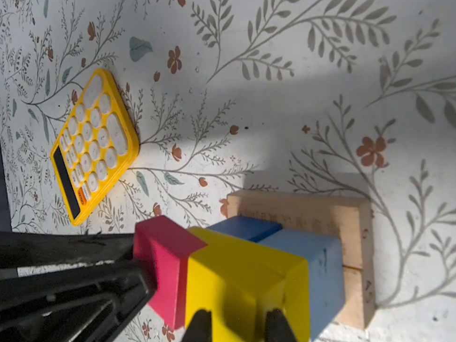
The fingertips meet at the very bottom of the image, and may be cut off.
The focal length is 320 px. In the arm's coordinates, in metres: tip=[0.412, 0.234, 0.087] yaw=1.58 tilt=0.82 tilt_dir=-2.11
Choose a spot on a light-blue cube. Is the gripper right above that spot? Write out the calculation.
Light-blue cube: at (321, 276)
Spot straight below the gripper: (236, 325)
Error right in the picture ≈ 0.007 m
Error up in the picture ≈ 0.002 m
Picture right, in the arm's axes = (cos(yaw), sin(yaw)) = (cos(1.58), sin(1.58)) = (-0.009, 1.000)
Picture up, in the arm's axes = (-sin(yaw), cos(yaw)) = (-1.000, -0.009)
Move = error right * picture right + error up * picture up = 0.007 * (-0.009, 1.000) + 0.002 * (-1.000, -0.009) = (-0.002, 0.007) m
New position = tip + move = (0.412, 0.234) + (-0.002, 0.007) = (0.410, 0.241) m
Distance to move = sqrt((-0.002)^2 + 0.007^2) = 0.007 m
Lined up (within 0.02 m)? 0.007 < 0.02, so yes
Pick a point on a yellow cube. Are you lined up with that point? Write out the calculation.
Yellow cube: at (232, 280)
Spot straight below the gripper: (236, 325)
Error right in the picture ≈ -0.003 m
Error up in the picture ≈ 0.011 m
Picture right, in the arm's axes = (cos(yaw), sin(yaw)) = (cos(1.58), sin(1.58)) = (-0.009, 1.000)
Picture up, in the arm's axes = (-sin(yaw), cos(yaw)) = (-1.000, -0.009)
Move = error right * picture right + error up * picture up = -0.003 * (-0.009, 1.000) + 0.011 * (-1.000, -0.009) = (-0.011, -0.003) m
New position = tip + move = (0.412, 0.234) + (-0.011, -0.003) = (0.401, 0.231) m
Distance to move = sqrt((-0.011)^2 + (-0.003)^2) = 0.011 m
Lined up (within 0.02 m)? 0.011 < 0.02, so yes
